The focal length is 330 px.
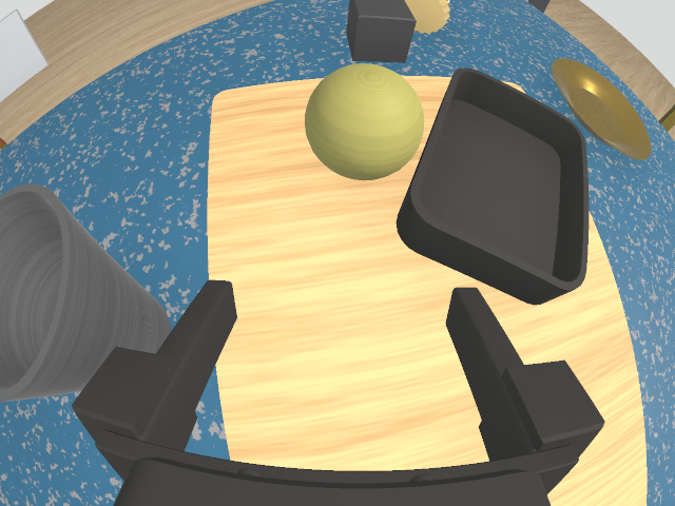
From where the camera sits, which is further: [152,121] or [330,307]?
[152,121]

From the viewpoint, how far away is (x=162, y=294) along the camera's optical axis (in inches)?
6.61

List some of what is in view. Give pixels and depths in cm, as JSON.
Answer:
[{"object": "plate", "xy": [601, 108], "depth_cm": 26.1}, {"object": "cup", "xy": [82, 306], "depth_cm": 7.6}, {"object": "ball", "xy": [364, 121], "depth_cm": 14.5}, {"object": "tray", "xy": [501, 191], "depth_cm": 20.2}, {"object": "bolt", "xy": [429, 14], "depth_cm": 25.0}, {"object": "cube", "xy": [380, 30], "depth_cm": 21.7}]

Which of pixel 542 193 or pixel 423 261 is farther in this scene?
pixel 542 193

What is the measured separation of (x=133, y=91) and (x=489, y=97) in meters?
0.29

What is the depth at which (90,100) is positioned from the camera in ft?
0.73

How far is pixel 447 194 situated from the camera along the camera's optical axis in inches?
7.78

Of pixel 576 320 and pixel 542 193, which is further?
pixel 542 193

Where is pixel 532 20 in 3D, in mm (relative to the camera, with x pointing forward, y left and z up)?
(328, -272, 325)

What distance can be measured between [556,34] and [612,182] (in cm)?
27.0

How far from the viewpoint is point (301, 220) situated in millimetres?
188

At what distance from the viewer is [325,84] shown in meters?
0.15

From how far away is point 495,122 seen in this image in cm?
22.7

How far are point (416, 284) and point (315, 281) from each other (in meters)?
0.06

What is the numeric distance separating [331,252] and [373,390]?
0.252 feet

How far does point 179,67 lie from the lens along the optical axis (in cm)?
23.8

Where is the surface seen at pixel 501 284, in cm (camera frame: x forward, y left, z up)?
(17.2, -9.3, -1.8)

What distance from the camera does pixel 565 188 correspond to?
19.9 centimetres
